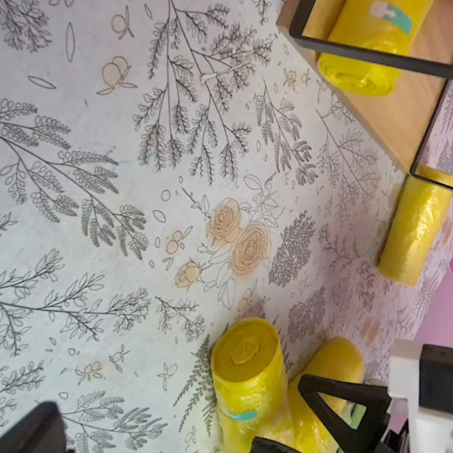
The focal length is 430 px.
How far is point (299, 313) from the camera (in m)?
0.389
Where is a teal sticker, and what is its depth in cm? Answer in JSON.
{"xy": [383, 9], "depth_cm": 26.1}
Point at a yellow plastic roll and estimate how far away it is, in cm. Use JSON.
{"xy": [422, 205], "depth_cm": 48.2}
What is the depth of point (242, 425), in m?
0.295
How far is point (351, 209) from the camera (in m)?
0.416
